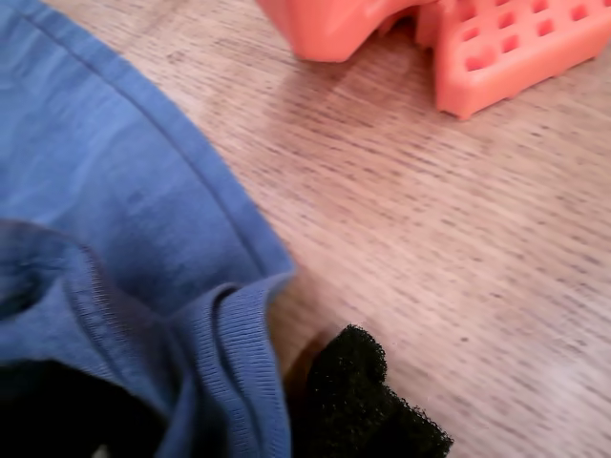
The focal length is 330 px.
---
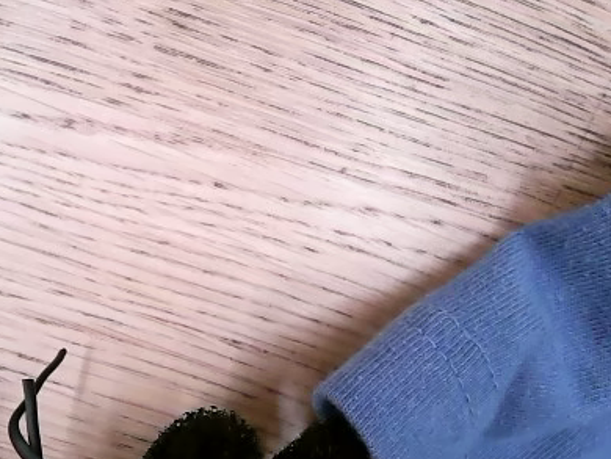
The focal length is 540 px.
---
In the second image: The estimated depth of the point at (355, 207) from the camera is 9.3 cm.
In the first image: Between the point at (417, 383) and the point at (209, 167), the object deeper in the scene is the point at (209, 167).
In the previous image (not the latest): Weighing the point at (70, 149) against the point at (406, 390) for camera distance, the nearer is the point at (406, 390).
